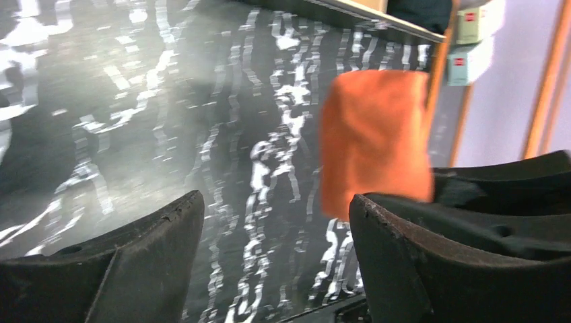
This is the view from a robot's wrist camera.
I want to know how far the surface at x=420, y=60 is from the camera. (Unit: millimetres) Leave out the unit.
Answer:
474
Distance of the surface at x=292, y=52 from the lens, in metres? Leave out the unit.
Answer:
0.294
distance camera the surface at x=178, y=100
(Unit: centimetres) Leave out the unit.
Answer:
22.8
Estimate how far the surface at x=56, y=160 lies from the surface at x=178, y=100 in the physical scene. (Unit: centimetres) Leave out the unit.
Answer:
9.1
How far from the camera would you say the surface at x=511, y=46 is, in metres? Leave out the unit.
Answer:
0.535
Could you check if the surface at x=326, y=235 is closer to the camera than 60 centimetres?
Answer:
yep
